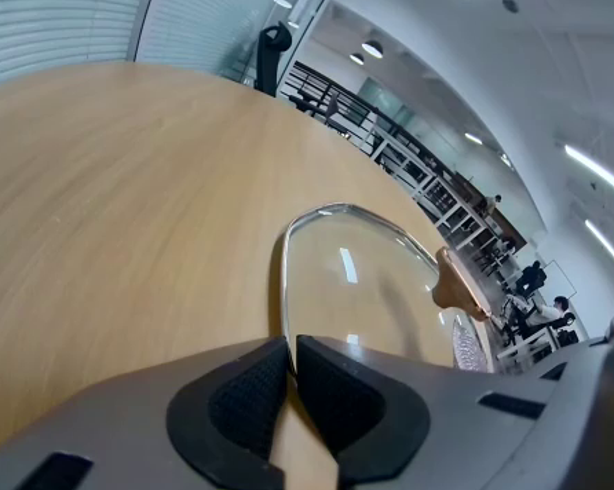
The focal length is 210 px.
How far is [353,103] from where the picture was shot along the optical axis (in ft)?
10.60

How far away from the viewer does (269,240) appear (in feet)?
0.54

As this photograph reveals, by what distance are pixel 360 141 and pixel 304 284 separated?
12.560ft

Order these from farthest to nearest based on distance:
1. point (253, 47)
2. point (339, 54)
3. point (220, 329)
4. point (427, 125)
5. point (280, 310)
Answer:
point (427, 125) > point (339, 54) > point (253, 47) > point (280, 310) > point (220, 329)

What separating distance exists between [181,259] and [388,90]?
5.07 m

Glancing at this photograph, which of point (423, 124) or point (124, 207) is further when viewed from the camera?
point (423, 124)

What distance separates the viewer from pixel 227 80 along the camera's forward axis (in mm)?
537

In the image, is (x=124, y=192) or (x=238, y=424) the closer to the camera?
(x=238, y=424)

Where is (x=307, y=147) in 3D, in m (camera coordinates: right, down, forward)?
(0.004, -0.185, 0.374)

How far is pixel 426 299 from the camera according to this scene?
239 millimetres

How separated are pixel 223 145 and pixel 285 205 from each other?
11.7 cm

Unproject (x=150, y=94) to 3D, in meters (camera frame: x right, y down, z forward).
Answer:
(-0.248, -0.247, 0.235)

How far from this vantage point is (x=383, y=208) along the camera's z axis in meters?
0.36

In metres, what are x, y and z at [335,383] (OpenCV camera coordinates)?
(0.013, 0.059, 0.081)

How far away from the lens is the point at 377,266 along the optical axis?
22.6cm

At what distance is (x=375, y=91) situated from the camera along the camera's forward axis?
11.954 ft

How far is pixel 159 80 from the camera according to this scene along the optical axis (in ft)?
0.96

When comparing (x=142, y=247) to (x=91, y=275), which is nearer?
(x=91, y=275)

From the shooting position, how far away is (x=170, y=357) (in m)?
0.08

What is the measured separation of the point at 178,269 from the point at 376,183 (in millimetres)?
444

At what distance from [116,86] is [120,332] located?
0.40 meters

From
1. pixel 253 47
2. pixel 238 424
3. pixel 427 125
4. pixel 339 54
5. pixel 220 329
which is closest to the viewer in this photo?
pixel 238 424

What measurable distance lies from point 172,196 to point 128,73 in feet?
1.40
